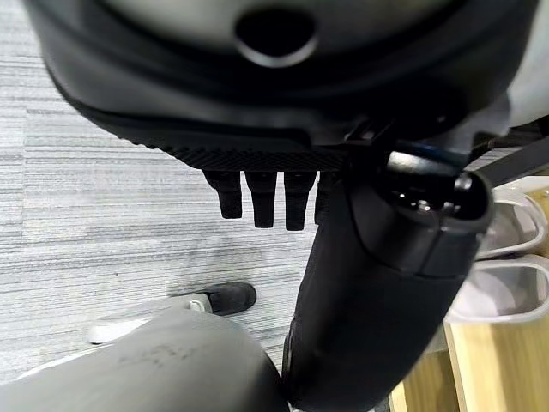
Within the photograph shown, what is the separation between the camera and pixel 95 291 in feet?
1.703

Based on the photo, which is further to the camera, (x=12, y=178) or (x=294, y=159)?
(x=12, y=178)

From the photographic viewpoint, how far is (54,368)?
8.2 cm

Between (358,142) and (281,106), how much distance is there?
20mm

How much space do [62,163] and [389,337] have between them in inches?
27.12

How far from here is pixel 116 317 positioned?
516 mm

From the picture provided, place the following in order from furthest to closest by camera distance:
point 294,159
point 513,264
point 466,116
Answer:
1. point 513,264
2. point 294,159
3. point 466,116

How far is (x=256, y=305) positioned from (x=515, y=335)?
452mm

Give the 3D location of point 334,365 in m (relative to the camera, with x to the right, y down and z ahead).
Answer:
(0.013, 0.042, 0.073)

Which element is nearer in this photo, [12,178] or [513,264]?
[513,264]

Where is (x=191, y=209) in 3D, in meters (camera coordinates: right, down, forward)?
(-0.209, -0.017, 0.572)

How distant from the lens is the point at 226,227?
583 mm

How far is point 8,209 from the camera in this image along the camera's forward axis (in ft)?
1.648

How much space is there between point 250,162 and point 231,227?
51.8cm

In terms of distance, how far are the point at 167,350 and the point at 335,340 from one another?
2.08 inches

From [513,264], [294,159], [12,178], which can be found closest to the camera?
[294,159]

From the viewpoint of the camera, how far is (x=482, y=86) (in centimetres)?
4.9

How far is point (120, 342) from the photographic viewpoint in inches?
3.73

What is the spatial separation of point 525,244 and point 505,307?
9.3cm

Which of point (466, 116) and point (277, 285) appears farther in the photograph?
point (277, 285)

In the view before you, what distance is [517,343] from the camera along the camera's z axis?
395mm

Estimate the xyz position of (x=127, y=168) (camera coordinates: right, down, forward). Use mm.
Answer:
(-341, -102, 557)

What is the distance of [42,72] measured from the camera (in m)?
0.544
